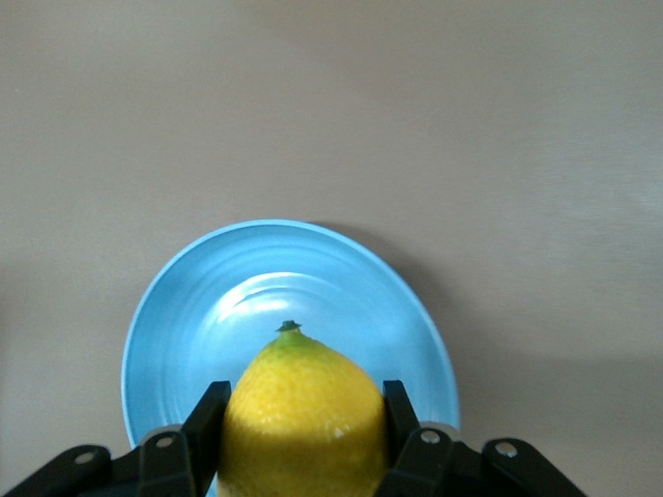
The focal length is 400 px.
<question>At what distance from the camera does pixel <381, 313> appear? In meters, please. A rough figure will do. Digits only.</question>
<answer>0.21</answer>
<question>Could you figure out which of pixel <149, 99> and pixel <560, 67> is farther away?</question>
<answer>pixel <149, 99></answer>
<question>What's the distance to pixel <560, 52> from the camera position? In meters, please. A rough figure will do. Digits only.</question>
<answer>0.20</answer>
